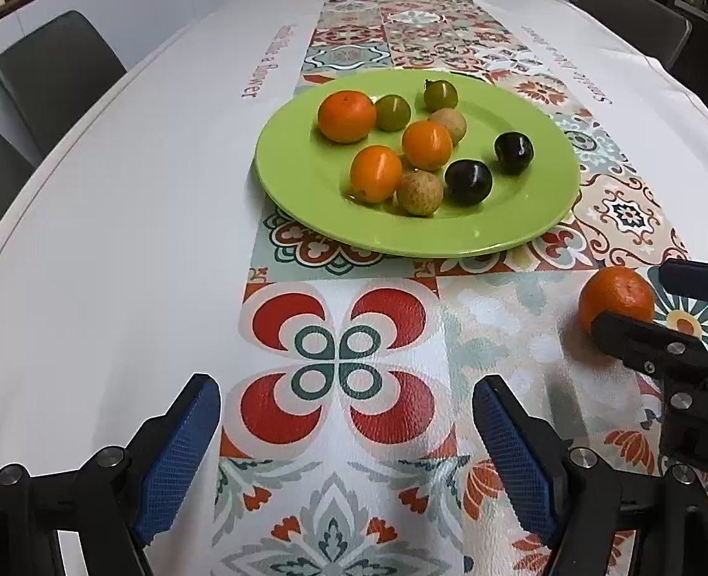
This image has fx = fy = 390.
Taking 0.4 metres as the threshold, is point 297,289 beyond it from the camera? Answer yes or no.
no
